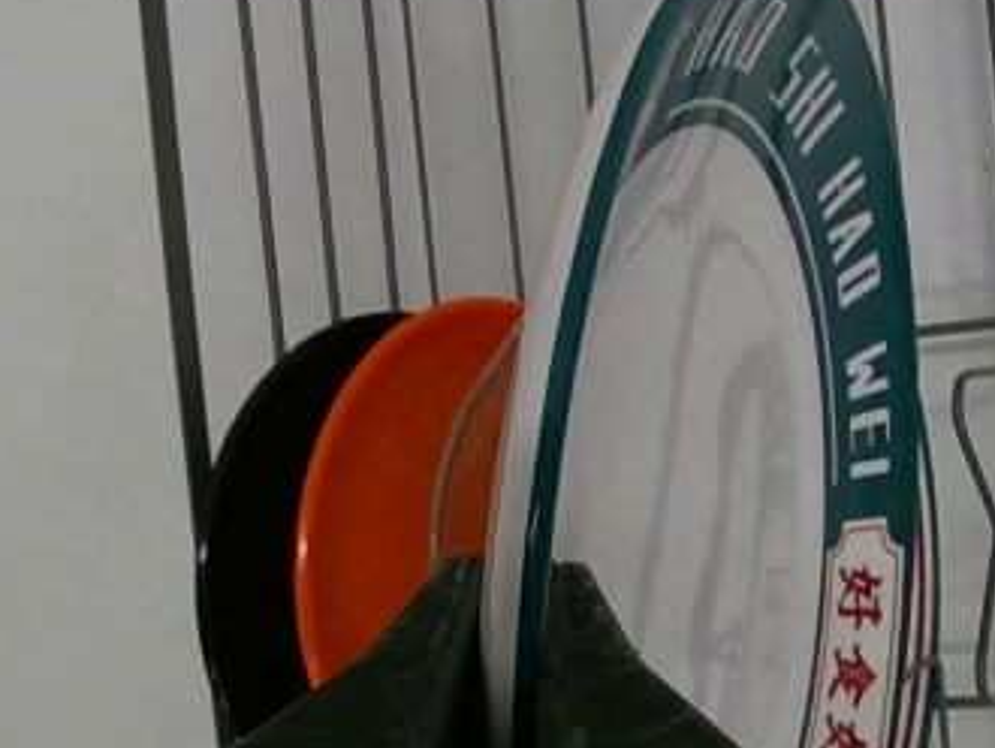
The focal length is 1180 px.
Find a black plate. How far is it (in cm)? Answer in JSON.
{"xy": [242, 571], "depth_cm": 29.2}
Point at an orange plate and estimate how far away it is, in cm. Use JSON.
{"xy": [384, 438], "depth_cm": 30.1}
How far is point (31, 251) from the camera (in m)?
0.48
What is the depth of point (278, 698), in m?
0.29
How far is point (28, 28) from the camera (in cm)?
47.1
